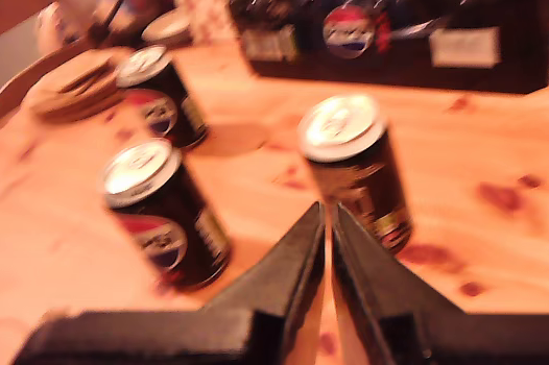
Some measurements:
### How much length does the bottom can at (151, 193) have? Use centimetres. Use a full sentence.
Lengthwise, the bottom can at (151, 193) comes in at around 12.1 cm.

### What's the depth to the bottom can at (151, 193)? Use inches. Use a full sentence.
The estimated depth of the bottom can at (151, 193) from the camera is 12.8 in.

